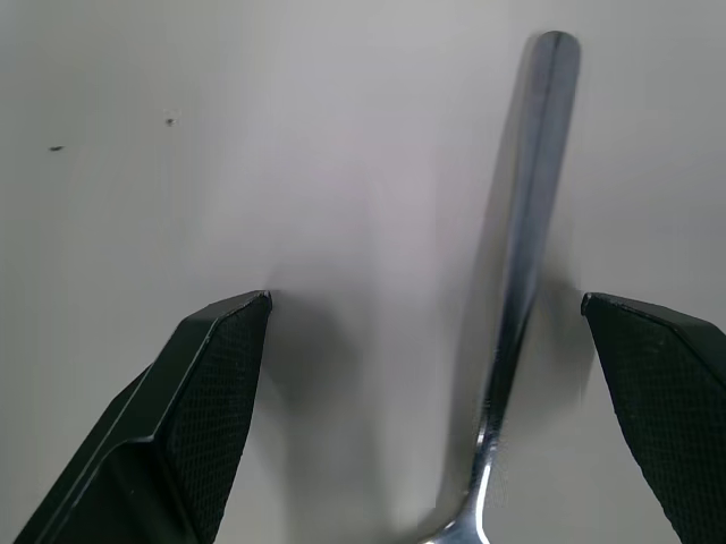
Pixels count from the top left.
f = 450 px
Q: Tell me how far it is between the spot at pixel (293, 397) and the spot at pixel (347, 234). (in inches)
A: approximately 1.6 inches
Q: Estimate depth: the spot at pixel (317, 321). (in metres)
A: approximately 0.104 metres
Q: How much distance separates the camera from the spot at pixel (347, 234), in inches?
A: approximately 4.3 inches
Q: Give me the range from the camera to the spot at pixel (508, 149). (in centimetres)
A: approximately 11.2 centimetres
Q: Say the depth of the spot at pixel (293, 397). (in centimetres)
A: approximately 10.1 centimetres
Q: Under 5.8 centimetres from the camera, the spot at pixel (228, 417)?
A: no
